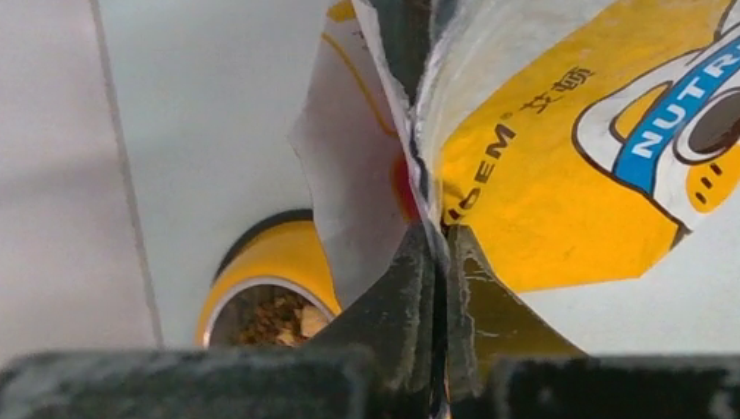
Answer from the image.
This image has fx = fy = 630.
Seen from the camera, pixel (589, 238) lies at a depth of 16.8 cm.
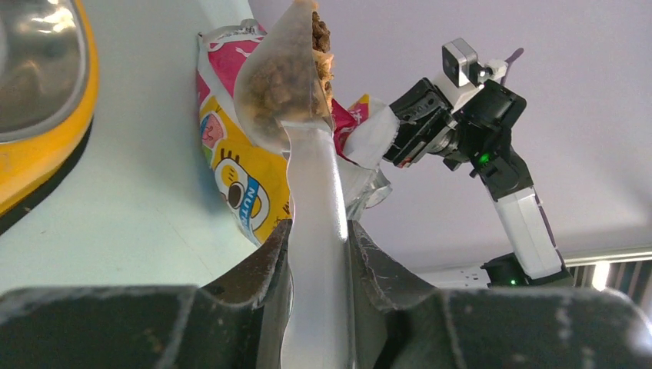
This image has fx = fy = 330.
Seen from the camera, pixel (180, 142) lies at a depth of 34.9 cm.
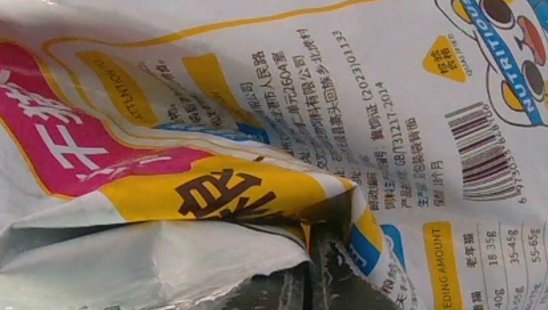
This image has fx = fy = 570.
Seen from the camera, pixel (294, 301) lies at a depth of 9.2 cm.
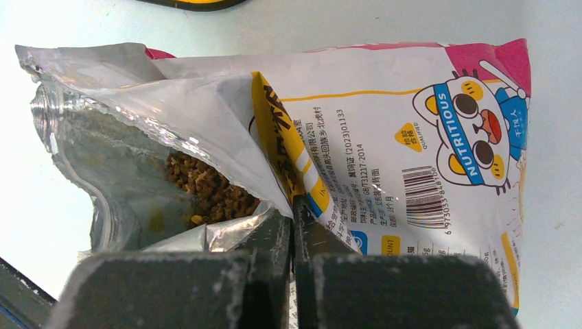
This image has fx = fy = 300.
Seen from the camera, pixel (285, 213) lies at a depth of 10.9 cm.
